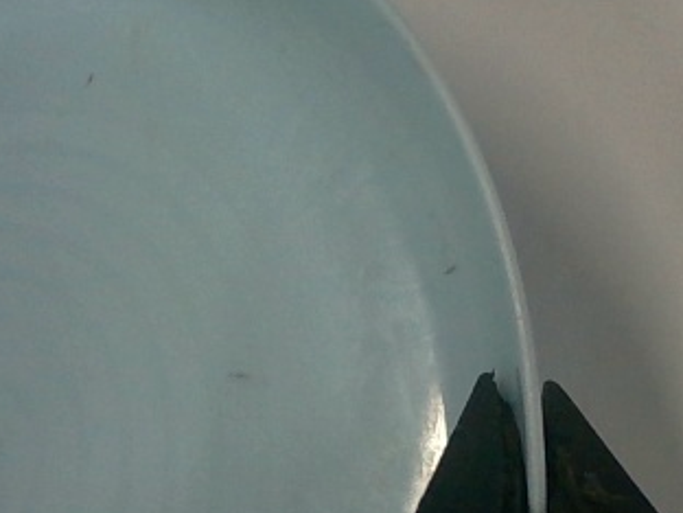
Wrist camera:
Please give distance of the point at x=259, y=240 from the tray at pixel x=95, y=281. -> 26 mm
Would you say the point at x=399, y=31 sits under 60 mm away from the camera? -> no
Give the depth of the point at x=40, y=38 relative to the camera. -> 147 mm
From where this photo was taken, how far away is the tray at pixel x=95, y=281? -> 132 mm
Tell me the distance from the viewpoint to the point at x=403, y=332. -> 114 mm
